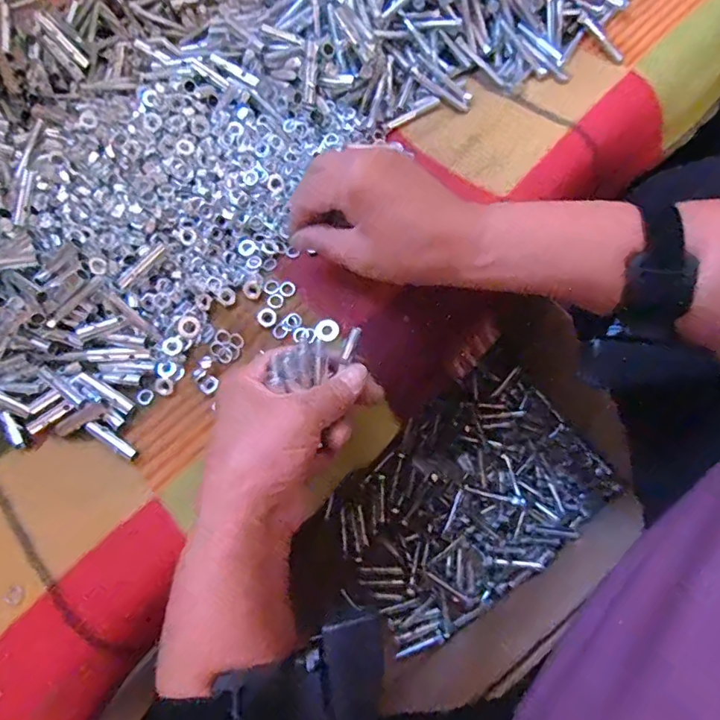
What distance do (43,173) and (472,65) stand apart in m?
0.365

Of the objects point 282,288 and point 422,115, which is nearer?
point 282,288

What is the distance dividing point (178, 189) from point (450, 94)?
9.42 inches

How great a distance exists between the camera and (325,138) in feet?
1.293

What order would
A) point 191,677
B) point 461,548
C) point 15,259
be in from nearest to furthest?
point 191,677 → point 15,259 → point 461,548

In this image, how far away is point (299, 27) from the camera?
41.0cm

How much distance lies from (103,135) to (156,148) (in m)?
0.044

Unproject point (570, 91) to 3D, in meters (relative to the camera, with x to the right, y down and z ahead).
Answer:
(0.181, -0.231, 0.428)

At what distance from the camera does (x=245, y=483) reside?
24.7 cm

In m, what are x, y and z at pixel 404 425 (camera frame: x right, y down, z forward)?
(0.053, 0.079, 0.600)

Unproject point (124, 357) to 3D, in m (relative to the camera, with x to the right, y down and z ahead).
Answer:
(-0.175, -0.002, 0.371)

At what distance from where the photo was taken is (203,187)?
38.1 cm

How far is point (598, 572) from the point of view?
549 millimetres

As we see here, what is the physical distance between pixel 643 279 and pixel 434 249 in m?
0.118

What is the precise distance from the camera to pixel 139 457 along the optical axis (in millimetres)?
355

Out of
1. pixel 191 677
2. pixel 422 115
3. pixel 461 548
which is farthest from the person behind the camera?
pixel 461 548

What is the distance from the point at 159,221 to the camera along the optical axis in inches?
14.80

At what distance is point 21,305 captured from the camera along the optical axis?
1.159 feet

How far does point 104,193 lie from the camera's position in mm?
375

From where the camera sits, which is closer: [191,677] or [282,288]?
[191,677]

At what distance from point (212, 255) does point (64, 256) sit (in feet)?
0.350

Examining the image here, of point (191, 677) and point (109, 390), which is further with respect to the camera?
point (109, 390)

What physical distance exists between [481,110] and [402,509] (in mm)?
415
